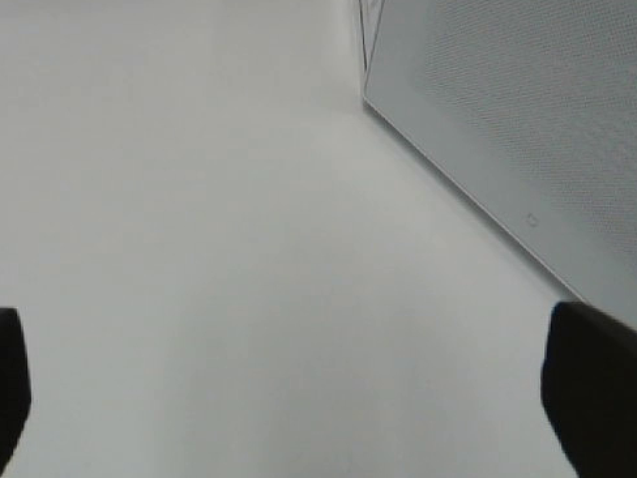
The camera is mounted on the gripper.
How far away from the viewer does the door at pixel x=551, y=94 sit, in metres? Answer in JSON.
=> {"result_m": 0.371}
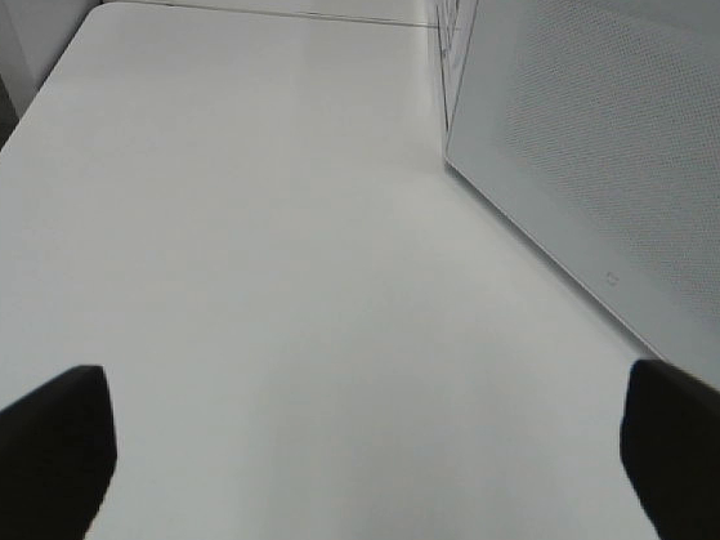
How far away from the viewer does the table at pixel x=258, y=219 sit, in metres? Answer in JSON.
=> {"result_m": 0.482}
